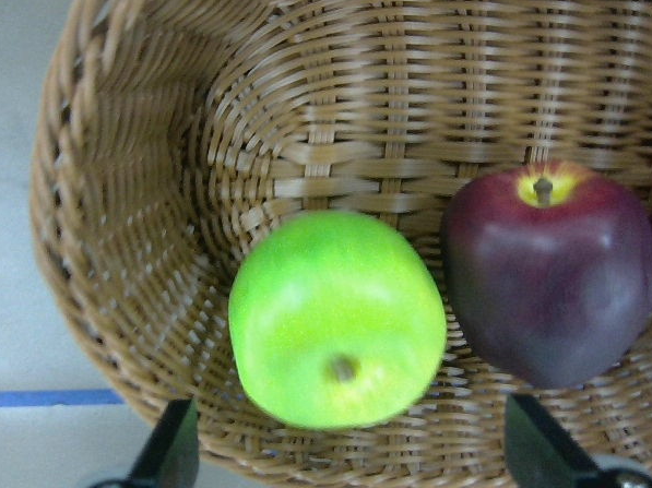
How far up or down in the gripper frame must the TCP shift to be aligned with the dark maroon apple @ column 549, row 242? Roughly is fine. Spell it out.
Answer:
Up: five centimetres.
What's the lateral misalignment of the wicker basket @ column 226, row 99 relative to the jaws? Roughly is fine. Spell it out.
Answer:
Left: five centimetres.
If I'm the end effector, what's the offset to the lime green apple @ column 338, row 319 from my fingertips? Roughly is fine. Spell it out.
Answer:
Left: zero centimetres, up: three centimetres and forward: one centimetre.
Compute the distance along the gripper's forward axis from the finger tips to the dark maroon apple @ column 549, row 242. Roughly is fine. Spell it out.
Answer:
Two centimetres.
Is the dark maroon apple @ column 549, row 242 leftward or rightward of the gripper?
Answer:
Right.
Vertical misalignment, gripper frame, to the wicker basket @ column 226, row 99: how much and which way? Roughly is fine. Spell it out.
Answer:
Up: ten centimetres.
